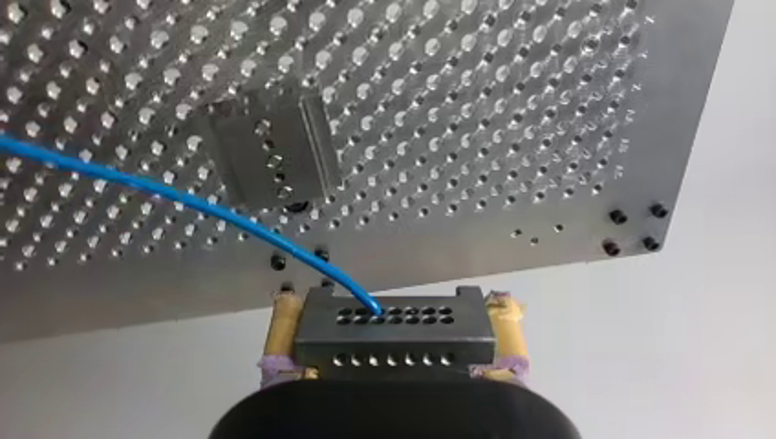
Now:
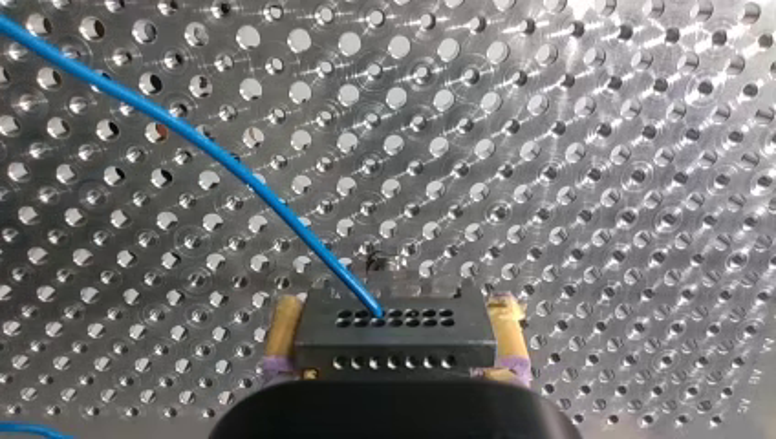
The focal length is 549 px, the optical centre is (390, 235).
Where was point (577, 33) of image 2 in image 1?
out of view
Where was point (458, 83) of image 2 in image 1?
out of view
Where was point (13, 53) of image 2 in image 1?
out of view
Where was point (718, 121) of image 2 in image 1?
out of view
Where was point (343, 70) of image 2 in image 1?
out of view
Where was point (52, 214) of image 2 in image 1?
out of view
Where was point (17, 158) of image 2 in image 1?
out of view
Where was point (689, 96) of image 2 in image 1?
out of view
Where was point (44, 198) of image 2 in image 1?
out of view
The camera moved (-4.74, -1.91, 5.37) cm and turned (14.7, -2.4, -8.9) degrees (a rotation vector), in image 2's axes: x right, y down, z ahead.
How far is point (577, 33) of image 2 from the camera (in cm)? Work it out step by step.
Match in image 1: out of view, so can't triangulate
Estimated depth: about 23.2 cm
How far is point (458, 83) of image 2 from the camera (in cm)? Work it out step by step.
Match in image 1: out of view, so can't triangulate
Estimated depth: about 24.0 cm
